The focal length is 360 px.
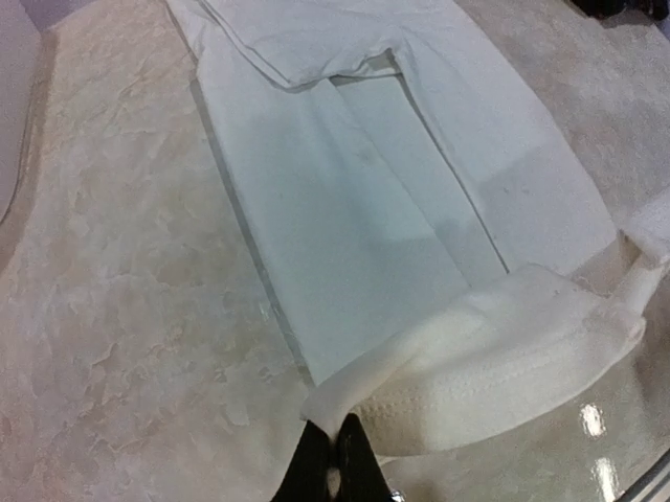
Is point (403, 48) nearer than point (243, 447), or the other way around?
point (243, 447)

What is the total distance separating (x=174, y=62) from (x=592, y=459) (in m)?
0.47

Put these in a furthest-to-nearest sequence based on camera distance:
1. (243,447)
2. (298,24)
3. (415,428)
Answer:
(298,24) > (243,447) > (415,428)

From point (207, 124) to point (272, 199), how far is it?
8.5 cm

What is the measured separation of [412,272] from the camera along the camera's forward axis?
0.713ft

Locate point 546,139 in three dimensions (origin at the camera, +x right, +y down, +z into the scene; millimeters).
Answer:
(177, -87, 249)

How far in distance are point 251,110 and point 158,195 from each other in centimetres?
9.3

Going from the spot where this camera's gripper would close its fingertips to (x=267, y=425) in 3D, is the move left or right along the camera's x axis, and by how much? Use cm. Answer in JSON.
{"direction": "left", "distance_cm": 4.0}

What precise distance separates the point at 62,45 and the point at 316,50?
322 millimetres

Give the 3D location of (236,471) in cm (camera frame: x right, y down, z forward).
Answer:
(-6.0, 14.0, 18.5)

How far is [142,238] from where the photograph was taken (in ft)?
0.74

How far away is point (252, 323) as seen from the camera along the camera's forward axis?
211 millimetres

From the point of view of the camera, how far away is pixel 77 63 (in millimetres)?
280

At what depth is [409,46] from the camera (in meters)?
0.27

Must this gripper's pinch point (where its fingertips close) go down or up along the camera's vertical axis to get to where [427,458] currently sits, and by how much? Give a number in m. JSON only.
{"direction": "down", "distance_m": 0.079}

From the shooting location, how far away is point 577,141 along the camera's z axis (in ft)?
0.82

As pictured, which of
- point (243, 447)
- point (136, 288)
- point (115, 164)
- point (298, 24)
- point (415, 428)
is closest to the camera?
point (415, 428)

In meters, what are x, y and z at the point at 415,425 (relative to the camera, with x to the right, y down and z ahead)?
(0.027, 0.060, 0.106)

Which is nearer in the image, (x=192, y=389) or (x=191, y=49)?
(x=192, y=389)

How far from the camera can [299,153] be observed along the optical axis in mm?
241

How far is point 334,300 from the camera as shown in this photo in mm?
214

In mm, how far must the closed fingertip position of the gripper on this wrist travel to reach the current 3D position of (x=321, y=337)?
116

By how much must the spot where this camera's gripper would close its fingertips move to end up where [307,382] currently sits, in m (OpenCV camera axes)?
(-0.015, 0.029, 0.109)

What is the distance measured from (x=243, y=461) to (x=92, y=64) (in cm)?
38.5

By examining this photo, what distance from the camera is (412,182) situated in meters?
0.23

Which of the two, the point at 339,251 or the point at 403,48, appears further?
the point at 403,48
